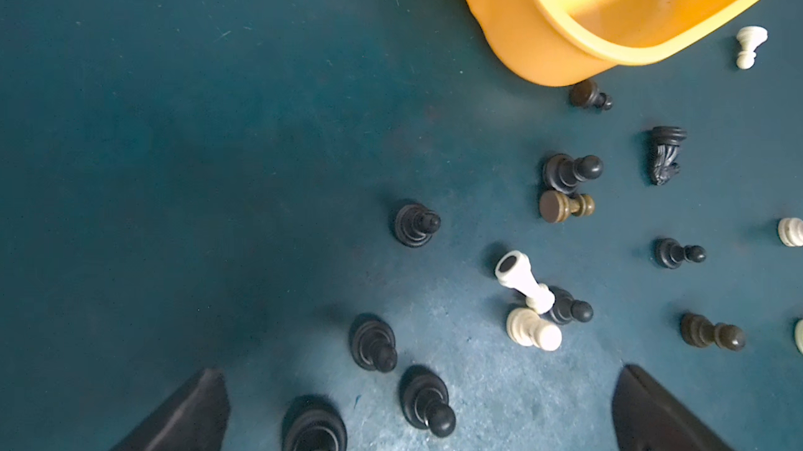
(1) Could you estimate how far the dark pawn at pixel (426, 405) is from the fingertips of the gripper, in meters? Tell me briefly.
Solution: Around 0.077 m to the dark pawn at pixel (426, 405).
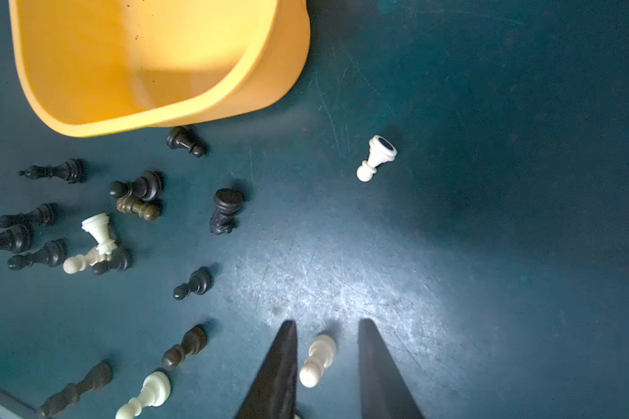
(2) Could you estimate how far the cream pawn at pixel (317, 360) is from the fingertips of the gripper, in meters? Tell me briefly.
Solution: Around 0.086 m to the cream pawn at pixel (317, 360).
